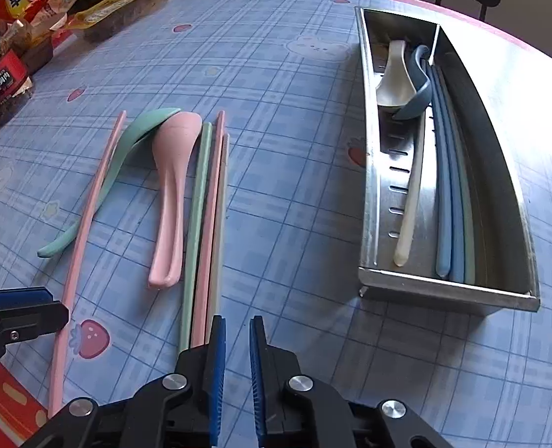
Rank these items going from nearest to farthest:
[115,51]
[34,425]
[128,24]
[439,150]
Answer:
[34,425], [439,150], [115,51], [128,24]

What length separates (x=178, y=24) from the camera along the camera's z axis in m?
0.34

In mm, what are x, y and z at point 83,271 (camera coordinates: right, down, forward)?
(-124, 29, 167)

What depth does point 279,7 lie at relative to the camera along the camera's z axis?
1.111 ft

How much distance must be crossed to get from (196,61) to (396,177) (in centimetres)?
22.7

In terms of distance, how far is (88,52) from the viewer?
34.6 centimetres

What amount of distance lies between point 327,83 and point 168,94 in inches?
5.56

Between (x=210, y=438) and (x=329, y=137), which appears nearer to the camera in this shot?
(x=210, y=438)

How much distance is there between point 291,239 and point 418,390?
0.11m

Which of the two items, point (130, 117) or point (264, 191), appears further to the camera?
point (130, 117)

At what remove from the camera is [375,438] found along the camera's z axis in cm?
6.2

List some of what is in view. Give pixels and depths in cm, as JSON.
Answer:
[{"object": "steel utensil tray", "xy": [444, 288], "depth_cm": 10.9}]

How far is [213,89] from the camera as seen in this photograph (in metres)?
0.24

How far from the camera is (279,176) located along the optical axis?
0.627ft

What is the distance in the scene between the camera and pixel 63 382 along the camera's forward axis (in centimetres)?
12.8

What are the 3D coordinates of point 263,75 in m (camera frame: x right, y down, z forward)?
(-0.008, -0.133, 0.249)

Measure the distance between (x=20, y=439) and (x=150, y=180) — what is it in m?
0.21

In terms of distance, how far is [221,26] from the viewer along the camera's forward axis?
31.7cm
